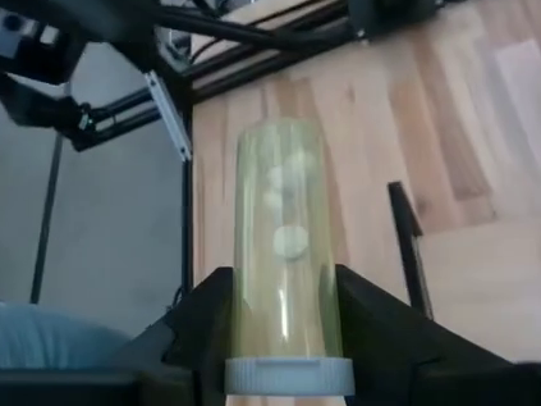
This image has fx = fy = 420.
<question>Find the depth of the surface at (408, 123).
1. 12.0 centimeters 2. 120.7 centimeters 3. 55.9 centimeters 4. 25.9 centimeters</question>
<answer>3.</answer>
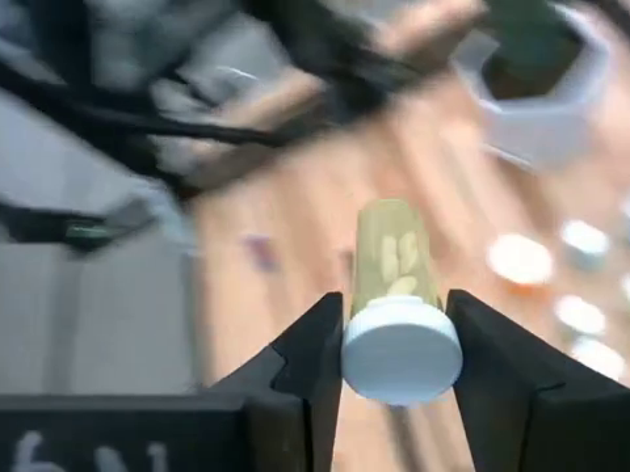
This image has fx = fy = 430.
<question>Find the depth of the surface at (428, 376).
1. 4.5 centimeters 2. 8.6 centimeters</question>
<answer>2.</answer>
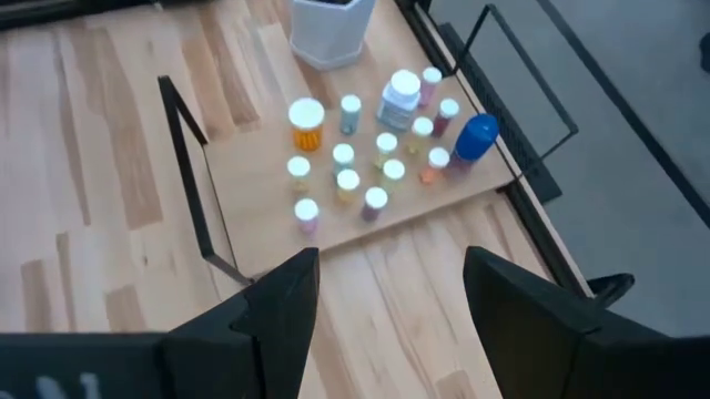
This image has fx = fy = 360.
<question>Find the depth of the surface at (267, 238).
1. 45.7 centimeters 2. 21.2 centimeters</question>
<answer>1.</answer>
